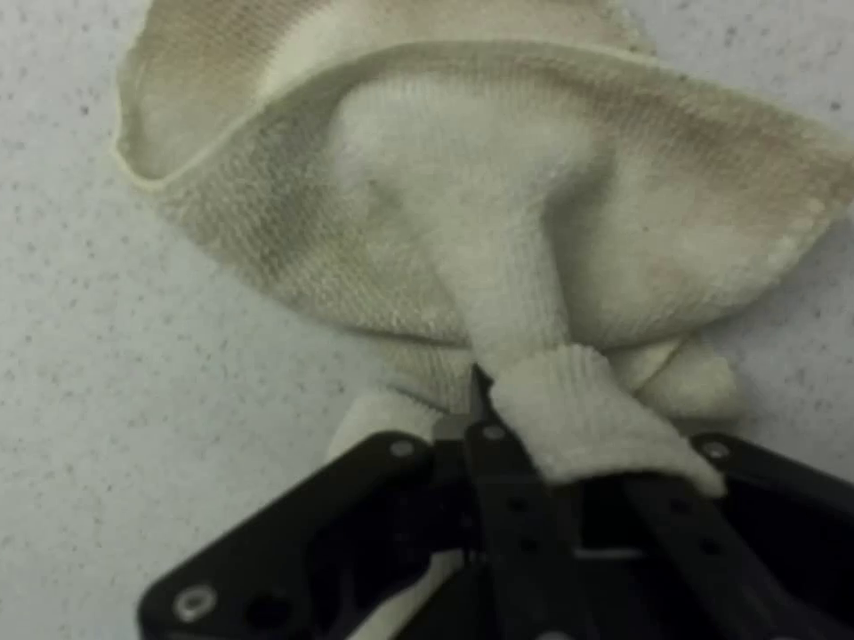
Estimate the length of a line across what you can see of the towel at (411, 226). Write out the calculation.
Real size: about 15.8 cm
Opposite edges: (158, 206), (798, 258)
Size in the image = sqrt((798 - 158)^2 + (258 - 206)^2) = 642 px
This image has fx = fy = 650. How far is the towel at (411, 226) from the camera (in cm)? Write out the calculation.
Distance from the camera = focal length * real size / size in the image = 650 * 15.8 / 642 = 16.0 cm
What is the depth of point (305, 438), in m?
0.203
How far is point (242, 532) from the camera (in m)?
0.098
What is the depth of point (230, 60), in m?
0.165
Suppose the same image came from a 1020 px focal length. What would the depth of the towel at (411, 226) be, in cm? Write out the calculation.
Distance from the camera = focal length * real size / size in the image = 1020 * 15.8 / 642 = 25.1 cm
